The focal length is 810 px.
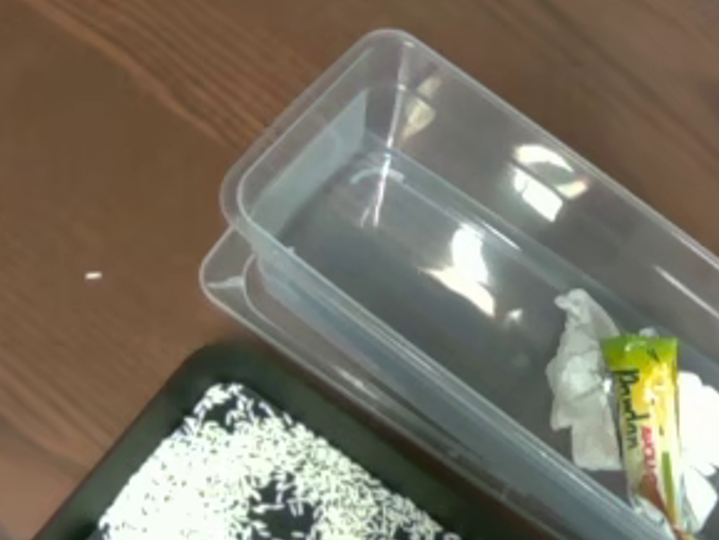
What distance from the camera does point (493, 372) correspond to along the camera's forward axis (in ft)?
1.475

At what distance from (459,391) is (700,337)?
6.38 inches

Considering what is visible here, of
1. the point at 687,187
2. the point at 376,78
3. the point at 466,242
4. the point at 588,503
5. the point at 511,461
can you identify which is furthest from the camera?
the point at 687,187

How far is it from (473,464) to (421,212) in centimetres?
15.2

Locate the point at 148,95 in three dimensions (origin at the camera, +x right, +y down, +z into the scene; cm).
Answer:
(-12.3, -10.2, 50.2)

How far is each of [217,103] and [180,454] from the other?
212mm

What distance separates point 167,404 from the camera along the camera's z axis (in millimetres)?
425

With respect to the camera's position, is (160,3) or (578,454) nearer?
(578,454)

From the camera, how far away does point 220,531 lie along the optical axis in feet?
1.322

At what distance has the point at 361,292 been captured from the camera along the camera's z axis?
46.1 cm

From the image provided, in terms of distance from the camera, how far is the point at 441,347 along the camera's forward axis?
45.3cm

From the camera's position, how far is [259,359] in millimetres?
439

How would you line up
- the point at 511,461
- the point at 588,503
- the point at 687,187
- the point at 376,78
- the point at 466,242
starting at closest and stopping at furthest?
the point at 588,503, the point at 511,461, the point at 376,78, the point at 466,242, the point at 687,187

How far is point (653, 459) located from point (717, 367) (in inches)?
2.73

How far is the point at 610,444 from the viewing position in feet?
1.339

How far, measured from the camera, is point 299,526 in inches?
16.05

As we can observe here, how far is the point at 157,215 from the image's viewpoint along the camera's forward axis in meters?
0.471

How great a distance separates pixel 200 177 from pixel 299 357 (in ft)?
0.404

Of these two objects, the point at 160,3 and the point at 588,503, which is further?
the point at 160,3

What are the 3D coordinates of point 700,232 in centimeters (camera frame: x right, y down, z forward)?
(22.2, -2.4, 50.8)

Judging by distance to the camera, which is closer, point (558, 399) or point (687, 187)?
point (558, 399)

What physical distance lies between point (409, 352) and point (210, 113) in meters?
0.230

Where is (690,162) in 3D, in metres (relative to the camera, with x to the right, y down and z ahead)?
(0.223, -0.072, 0.529)
